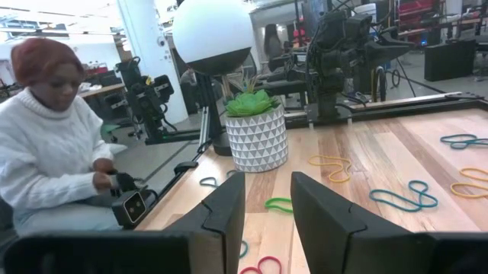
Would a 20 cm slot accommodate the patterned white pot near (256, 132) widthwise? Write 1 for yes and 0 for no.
1
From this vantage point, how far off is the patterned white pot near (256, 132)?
Around 50.5 cm
